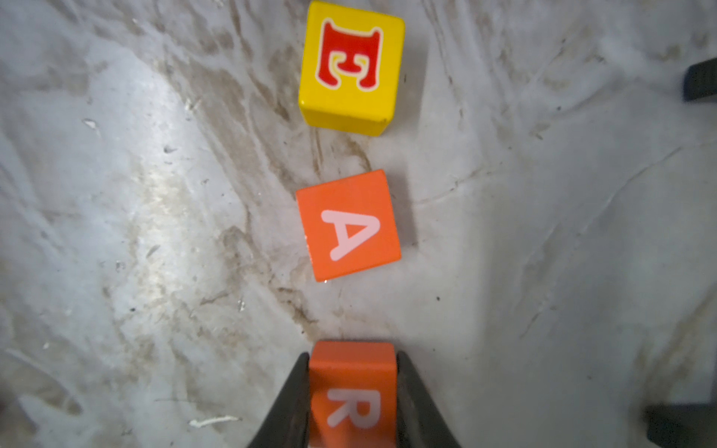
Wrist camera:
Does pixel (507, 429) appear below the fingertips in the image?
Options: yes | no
yes
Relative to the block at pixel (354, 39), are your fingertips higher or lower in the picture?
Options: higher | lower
lower
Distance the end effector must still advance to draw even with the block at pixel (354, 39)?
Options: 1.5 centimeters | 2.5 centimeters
2.5 centimeters
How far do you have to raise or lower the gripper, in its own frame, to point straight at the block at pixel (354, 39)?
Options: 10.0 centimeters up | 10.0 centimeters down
10.0 centimeters up
